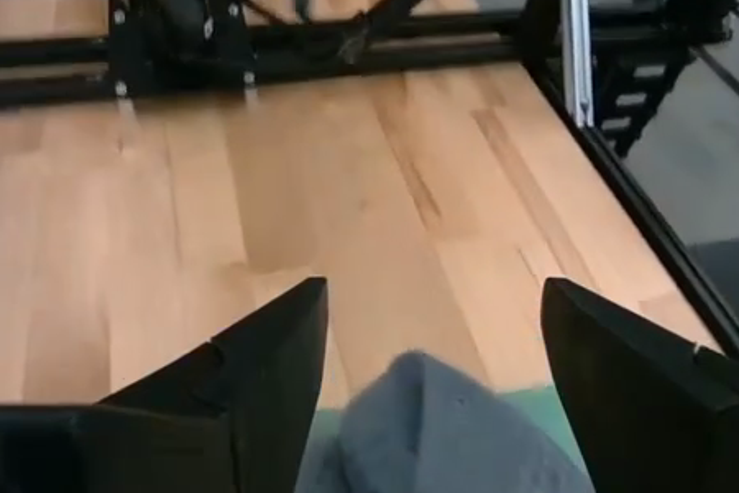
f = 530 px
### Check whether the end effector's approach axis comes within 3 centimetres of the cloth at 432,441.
No

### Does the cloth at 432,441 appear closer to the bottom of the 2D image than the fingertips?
Yes

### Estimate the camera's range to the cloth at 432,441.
Approximately 18.7 centimetres

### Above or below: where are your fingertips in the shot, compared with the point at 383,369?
Above

